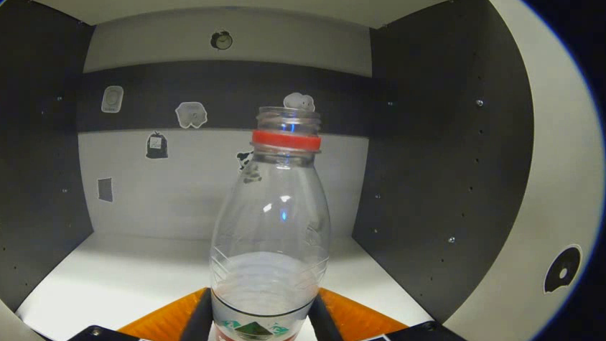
### What distance separates the spot at pixel (230, 334) from the camera?
around 3.9 inches

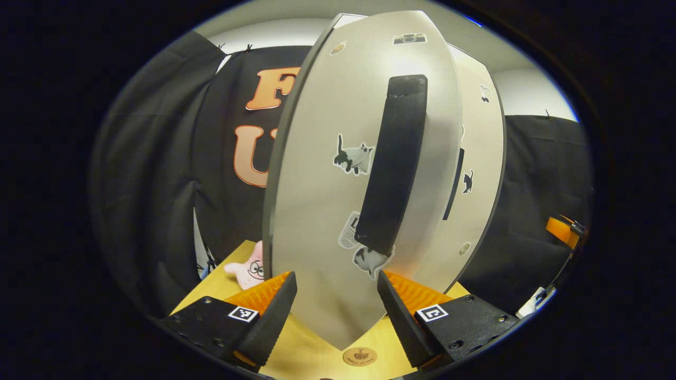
### What distance separates the spot at pixel (221, 260) from the camera?
around 31.6 inches

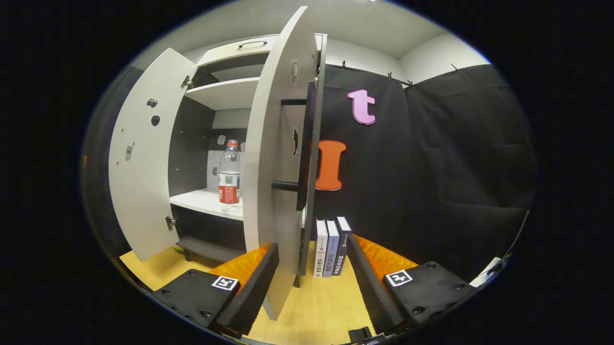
### What distance separates the spot at pixel (326, 113) from the camera?
around 32.0 inches

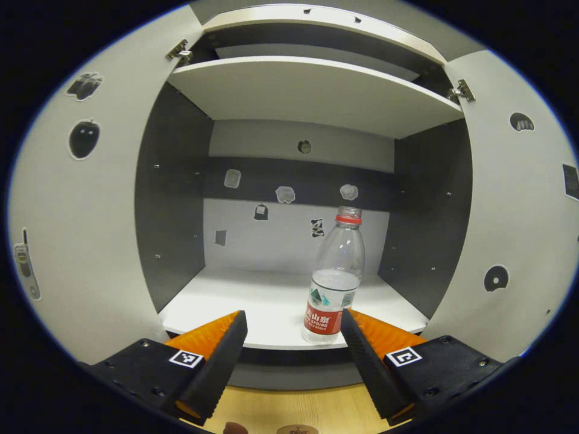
### What distance separates the spot at pixel (355, 190) from the camera?
around 18.6 inches

